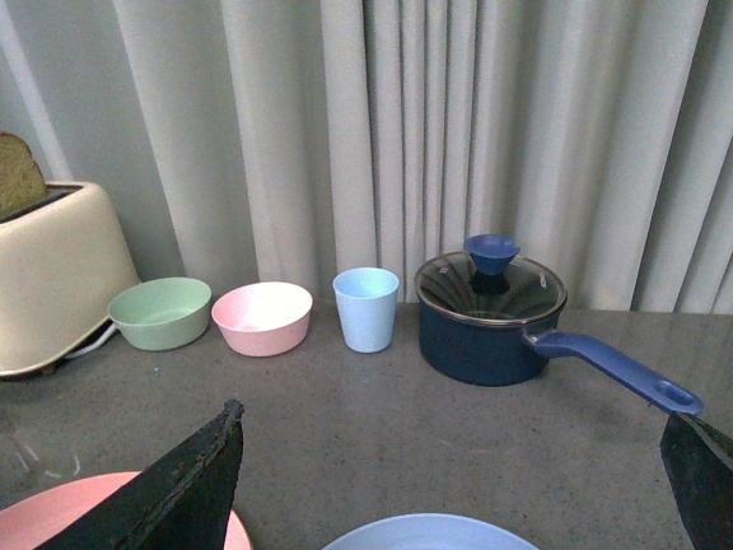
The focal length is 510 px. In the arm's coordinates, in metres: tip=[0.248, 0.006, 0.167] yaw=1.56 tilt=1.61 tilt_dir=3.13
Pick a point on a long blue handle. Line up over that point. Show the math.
Long blue handle: pixel (616, 369)
Spot straight below the gripper: below the image
Error right in the image ≈ 0.168 m
Error up in the image ≈ 0.286 m
Image right, in the arm's axes = (cos(yaw), sin(yaw)) = (cos(1.56), sin(1.56)) = (0.011, 1.000)
Image up, in the arm's axes = (-sin(yaw), cos(yaw)) = (-1.000, 0.011)
Move = error right × image right + error up × image up = 0.168 × (0.011, 1.000) + 0.286 × (-1.000, 0.011) = (-0.284, 0.171) m
Goal = tip + move = (0.248, 0.006) + (-0.284, 0.171) = (-0.036, 0.177) m
Length of the move = √((-0.284)² + 0.171²) = 0.332 m
Lined up before the move (within 0.02 m)? 0.332 ≥ 0.02, so no
